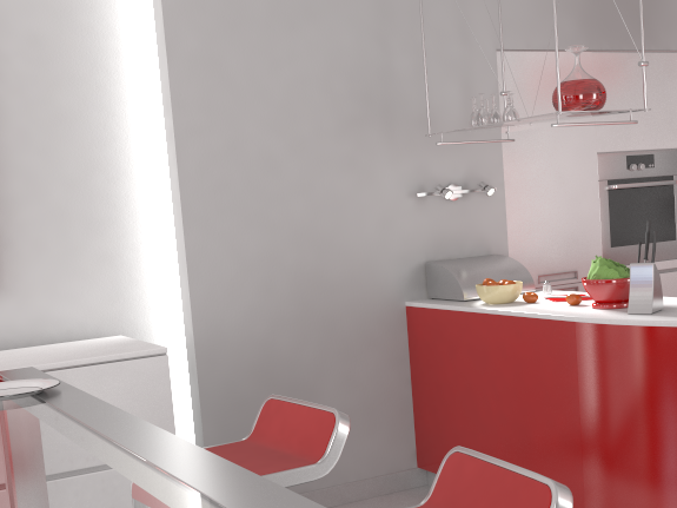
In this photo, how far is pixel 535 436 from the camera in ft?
13.3

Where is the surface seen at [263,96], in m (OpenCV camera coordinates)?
(-0.32, -0.67, 4.52)

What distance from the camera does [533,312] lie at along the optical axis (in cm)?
401

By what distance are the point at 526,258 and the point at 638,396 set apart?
1.68 metres

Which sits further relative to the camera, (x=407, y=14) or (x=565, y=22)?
(x=565, y=22)

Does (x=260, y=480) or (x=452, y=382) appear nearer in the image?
(x=260, y=480)

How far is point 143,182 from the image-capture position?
14.8 feet

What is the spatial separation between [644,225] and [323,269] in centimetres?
193

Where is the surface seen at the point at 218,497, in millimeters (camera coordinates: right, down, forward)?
(-148, 301, 1278)

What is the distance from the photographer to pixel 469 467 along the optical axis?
78.1 inches

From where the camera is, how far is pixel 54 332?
4326 mm

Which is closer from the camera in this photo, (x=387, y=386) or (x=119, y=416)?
(x=119, y=416)

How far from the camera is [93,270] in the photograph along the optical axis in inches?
173

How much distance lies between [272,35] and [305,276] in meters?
1.04

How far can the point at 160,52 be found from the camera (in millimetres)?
4387

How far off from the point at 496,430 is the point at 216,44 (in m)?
1.98

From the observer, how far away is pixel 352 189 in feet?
15.5

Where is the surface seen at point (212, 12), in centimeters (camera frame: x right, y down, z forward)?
(-52, -99, 442)

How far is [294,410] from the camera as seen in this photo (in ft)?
8.80

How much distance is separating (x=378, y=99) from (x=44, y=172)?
4.92ft

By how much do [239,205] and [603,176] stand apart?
79.9 inches

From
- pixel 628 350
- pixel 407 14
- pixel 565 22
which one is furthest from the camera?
pixel 565 22

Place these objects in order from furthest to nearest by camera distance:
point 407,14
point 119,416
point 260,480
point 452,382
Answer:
point 407,14, point 452,382, point 119,416, point 260,480
